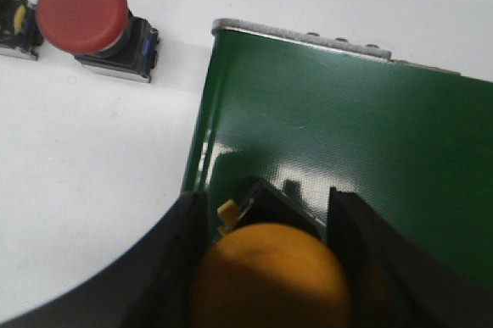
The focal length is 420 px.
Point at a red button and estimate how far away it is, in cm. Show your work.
Position in the image: (81, 12)
Edges: (36, 11), (127, 11)
Apparent span = 127 − 36 = 91 px
Physical span ≈ 3.7 cm
Distance = focal length × physical span ÷ apparent span = 420 × 3.7 ÷ 91 = 17.1 cm
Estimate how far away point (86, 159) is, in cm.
24.3
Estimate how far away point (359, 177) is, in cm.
17.9
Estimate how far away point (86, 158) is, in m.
0.244
